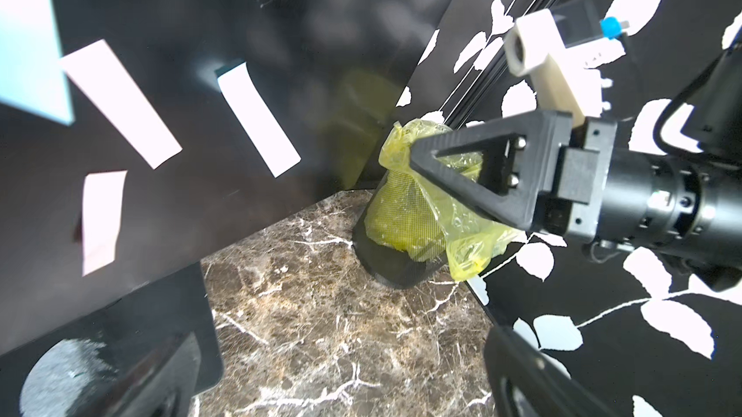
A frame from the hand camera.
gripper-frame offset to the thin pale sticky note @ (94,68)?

left 11.3 centimetres / up 7.0 centimetres / forward 8.1 centimetres

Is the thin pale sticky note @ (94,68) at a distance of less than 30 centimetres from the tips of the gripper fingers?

yep

